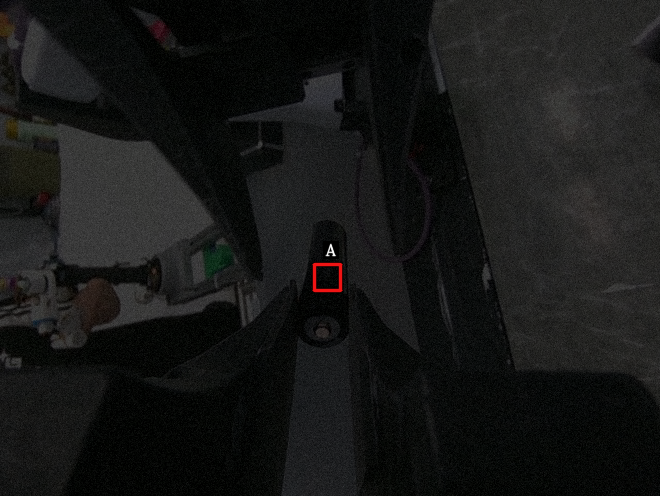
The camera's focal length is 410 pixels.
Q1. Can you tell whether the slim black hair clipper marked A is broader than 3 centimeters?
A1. No

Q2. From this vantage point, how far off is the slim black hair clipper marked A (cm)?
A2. 14.6

